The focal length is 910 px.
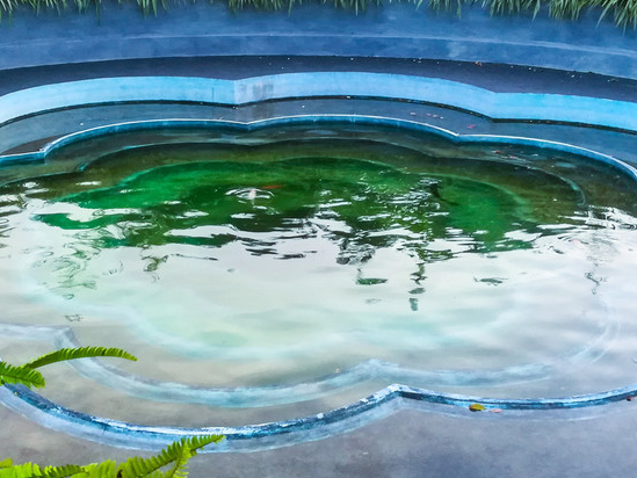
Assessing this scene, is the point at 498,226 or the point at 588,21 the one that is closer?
the point at 498,226

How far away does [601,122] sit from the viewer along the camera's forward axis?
9710 mm

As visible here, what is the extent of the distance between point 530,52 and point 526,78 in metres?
0.84

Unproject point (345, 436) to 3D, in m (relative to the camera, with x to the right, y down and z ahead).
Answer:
(0.12, 0.93, 4.33)

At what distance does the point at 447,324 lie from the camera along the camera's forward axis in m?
5.69

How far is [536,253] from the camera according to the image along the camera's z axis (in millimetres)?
6762

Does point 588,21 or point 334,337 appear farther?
point 588,21

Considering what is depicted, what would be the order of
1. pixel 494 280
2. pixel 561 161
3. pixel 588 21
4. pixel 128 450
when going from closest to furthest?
pixel 128 450 < pixel 494 280 < pixel 561 161 < pixel 588 21

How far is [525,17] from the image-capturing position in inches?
446

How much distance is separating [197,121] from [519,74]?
3.95m

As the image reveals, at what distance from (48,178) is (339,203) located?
2.66 meters

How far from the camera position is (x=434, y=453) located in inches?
166

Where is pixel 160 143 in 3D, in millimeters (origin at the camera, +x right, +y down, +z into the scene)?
(-1588, -965, 9090)

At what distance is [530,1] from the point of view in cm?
1122

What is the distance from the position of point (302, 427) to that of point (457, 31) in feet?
27.4

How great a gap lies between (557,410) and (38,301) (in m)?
3.31

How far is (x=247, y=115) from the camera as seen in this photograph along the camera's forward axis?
9.88 m

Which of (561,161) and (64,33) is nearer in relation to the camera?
(561,161)

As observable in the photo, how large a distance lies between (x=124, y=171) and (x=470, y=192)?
315 cm

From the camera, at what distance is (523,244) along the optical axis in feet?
22.8

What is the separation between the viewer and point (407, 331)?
5597mm

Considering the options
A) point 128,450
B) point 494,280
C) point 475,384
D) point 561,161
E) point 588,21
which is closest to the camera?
point 128,450

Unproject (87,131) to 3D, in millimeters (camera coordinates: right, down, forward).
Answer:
(-2355, -1096, 9194)
